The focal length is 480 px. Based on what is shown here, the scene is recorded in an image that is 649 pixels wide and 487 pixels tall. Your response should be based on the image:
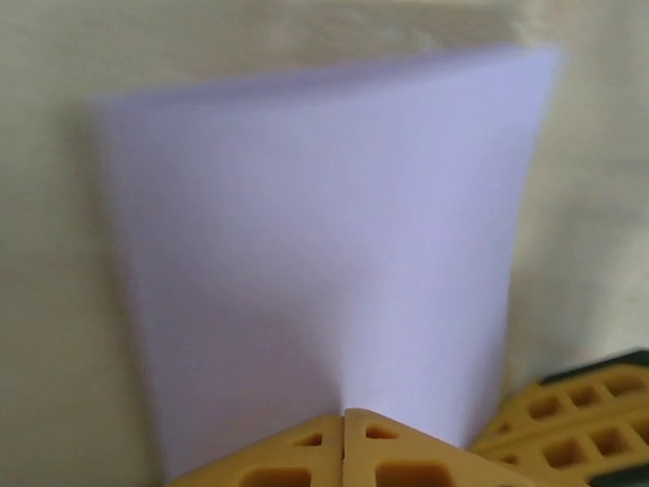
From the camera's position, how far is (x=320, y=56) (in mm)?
73

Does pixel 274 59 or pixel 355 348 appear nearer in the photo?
pixel 274 59

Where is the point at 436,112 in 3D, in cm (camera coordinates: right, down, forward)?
(2.2, -2.6, 9.4)

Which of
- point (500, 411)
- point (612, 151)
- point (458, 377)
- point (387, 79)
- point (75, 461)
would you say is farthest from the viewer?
point (612, 151)

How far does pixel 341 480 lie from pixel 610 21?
0.508 ft

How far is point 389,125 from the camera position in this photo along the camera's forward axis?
8.6cm

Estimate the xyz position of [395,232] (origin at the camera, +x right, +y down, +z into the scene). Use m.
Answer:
(0.014, -0.002, 0.093)

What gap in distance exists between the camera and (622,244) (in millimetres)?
209

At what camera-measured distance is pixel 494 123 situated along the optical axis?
111mm

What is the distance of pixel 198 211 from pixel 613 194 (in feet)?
0.584

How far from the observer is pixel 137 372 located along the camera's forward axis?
2.50 inches

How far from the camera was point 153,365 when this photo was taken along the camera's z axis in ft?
0.212

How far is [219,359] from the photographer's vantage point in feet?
0.233

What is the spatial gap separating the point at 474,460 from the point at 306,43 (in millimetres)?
66

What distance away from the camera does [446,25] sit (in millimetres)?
92

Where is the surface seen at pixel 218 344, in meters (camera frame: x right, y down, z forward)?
(-0.015, 0.015, 0.070)

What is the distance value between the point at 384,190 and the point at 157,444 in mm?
56

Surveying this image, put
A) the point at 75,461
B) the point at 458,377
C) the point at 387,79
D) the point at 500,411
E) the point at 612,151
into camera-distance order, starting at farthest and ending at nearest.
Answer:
1. the point at 612,151
2. the point at 500,411
3. the point at 458,377
4. the point at 387,79
5. the point at 75,461

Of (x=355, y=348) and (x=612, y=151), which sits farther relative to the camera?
(x=612, y=151)

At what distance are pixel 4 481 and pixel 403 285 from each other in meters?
0.071

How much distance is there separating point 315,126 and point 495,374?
0.342 feet

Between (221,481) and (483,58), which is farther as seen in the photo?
(483,58)

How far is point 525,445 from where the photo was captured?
131mm
